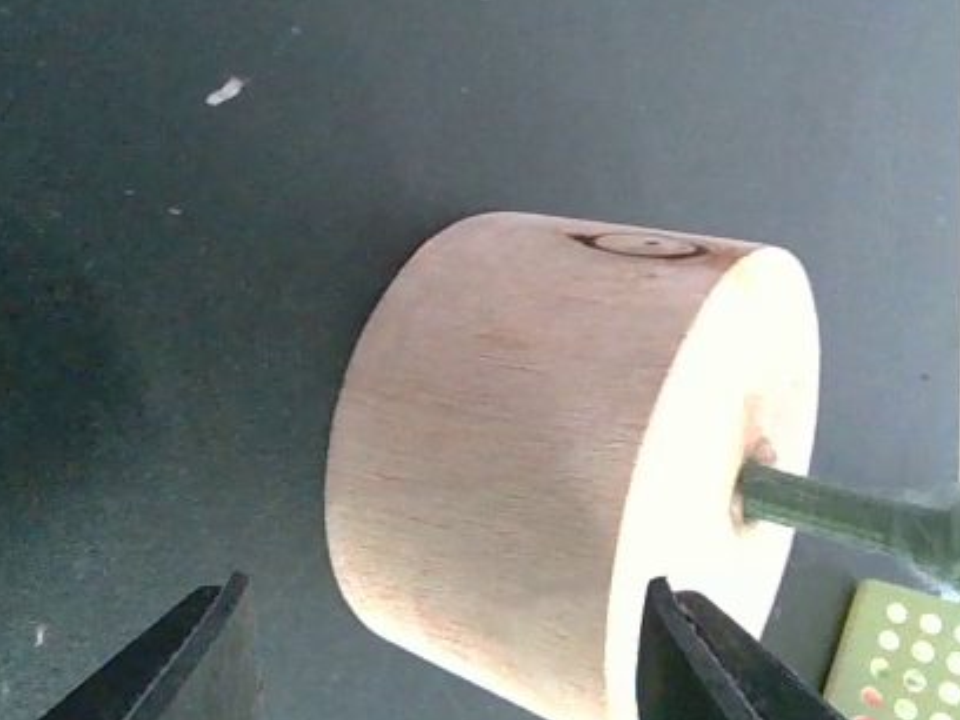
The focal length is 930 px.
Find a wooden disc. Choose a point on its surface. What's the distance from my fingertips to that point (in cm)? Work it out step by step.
Where the fingertips would meet: at (450, 638), depth ≈ 9.6 cm
Wooden disc: at (565, 384), depth ≈ 12.1 cm
Forward = object depth - fingertip depth = 12.1 - 9.6 = 2.5 cm
Right of the fingertips ≈ 1.5 cm
Down from the fingertips ≈ -2.5 cm
Total distance = sqrt(forward^2 + right^2 + down^2) = sqrt(2.5^2 + 1.5^2 + (-2.5)^2) = 3.8 cm
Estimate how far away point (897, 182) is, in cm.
41.0
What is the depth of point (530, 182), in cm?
17.2
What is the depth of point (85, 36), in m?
0.099
